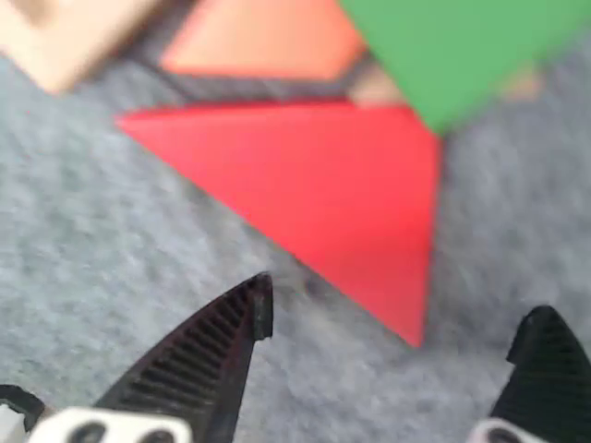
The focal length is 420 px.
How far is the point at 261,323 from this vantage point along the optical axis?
0.366 ft

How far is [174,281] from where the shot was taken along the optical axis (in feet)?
0.425

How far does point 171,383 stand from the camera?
0.276 feet

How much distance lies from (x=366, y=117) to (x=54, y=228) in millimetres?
96

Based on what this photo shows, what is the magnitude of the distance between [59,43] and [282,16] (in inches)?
1.86

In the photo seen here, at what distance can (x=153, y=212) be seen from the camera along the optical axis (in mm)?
118

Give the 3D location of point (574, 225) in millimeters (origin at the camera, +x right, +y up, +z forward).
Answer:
(71, -2, 105)

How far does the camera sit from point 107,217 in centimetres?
12.0

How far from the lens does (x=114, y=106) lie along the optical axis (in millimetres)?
103

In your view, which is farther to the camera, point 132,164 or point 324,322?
point 324,322

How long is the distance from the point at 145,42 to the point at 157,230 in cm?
5.0

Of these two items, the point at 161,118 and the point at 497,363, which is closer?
the point at 161,118

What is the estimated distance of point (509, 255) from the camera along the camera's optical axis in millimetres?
111

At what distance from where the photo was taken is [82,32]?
8.6cm

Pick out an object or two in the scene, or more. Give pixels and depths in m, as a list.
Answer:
- flat red triangle (342,176): 0.096 m

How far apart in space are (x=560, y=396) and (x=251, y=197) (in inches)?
2.99

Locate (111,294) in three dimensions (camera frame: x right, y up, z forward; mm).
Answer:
(-58, -25, 135)

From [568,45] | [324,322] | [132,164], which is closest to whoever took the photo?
[568,45]
